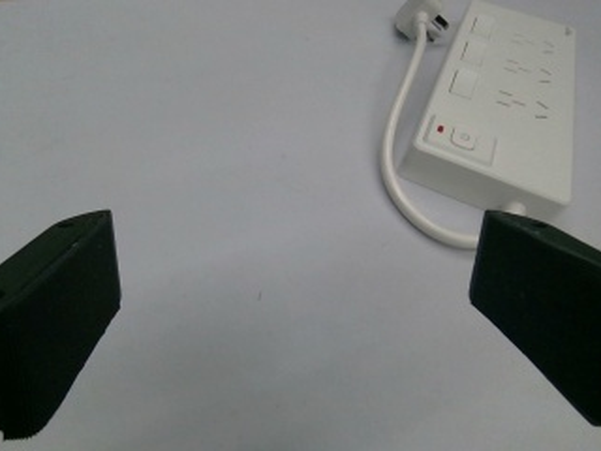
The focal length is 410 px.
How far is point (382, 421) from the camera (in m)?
0.162
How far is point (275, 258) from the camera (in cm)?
20.3
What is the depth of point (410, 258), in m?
0.210
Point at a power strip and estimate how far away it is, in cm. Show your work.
Position in the image: (502, 113)
Edges: (432, 90), (571, 131)
Apparent size = √((571 - 432)² + (131 - 90)²) = 145 px
Real size ≈ 8.5 cm
Depth = focal length · real size / apparent size = 410 · 8.5 / 145 = 24.0 cm
